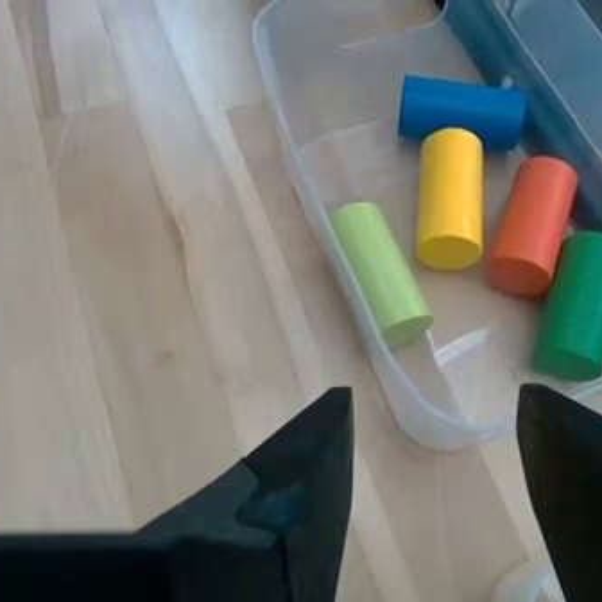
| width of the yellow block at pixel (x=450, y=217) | 2.9 centimetres. |
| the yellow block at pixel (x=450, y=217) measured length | 6.9 centimetres. |
